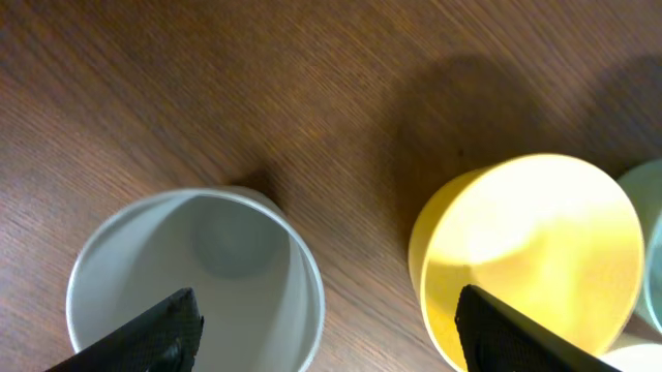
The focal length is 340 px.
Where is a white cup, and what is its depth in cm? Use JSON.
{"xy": [233, 248], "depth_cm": 18.6}
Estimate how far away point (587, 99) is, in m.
0.207
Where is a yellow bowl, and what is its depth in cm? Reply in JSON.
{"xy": [539, 238], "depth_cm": 20.8}
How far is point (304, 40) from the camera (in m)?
0.179
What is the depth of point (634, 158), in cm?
21.7
